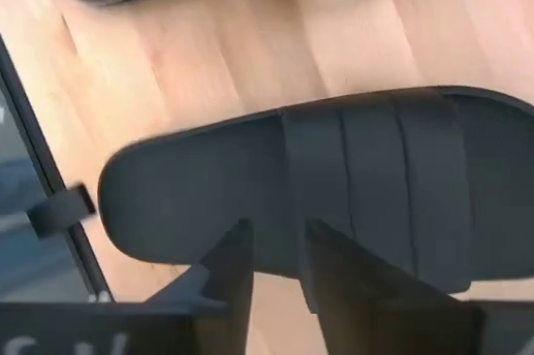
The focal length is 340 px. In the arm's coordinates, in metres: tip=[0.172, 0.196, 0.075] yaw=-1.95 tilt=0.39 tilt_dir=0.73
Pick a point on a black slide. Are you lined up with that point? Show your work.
Black slide: pixel (357, 185)
Where the gripper would land: (308, 195)
Offset right in the picture ≈ 0.020 m
Offset up in the picture ≈ 0.006 m
Picture right, in the arm's axes = (cos(yaw), sin(yaw)) = (cos(-1.95), sin(-1.95)) = (-0.370, -0.929)
Picture up, in the arm's axes = (-sin(yaw), cos(yaw)) = (0.929, -0.370)
Move = offset right × picture right + offset up × picture up = 0.020 × (-0.370, -0.929) + 0.006 × (0.929, -0.370) = (-0.002, -0.021) m
Target = tip + move = (0.172, 0.196) + (-0.002, -0.021) = (0.170, 0.175) m
Length of the move = √((-0.002)² + (-0.021)²) = 0.021 m
Lined up (within 0.02 m)? 0.021 ≥ 0.02, so no
